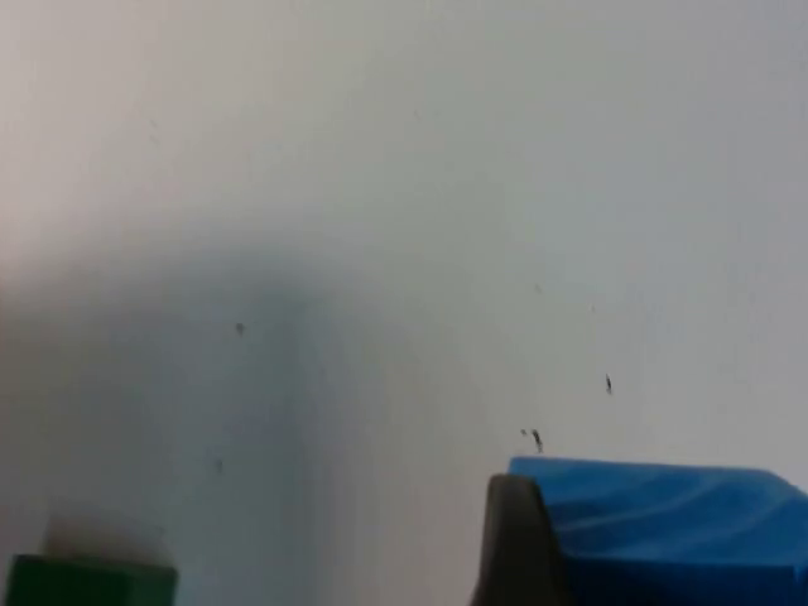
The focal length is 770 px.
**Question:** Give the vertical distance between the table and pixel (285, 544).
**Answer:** 0.0 centimeters

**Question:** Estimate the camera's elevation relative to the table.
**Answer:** 33.8 centimeters

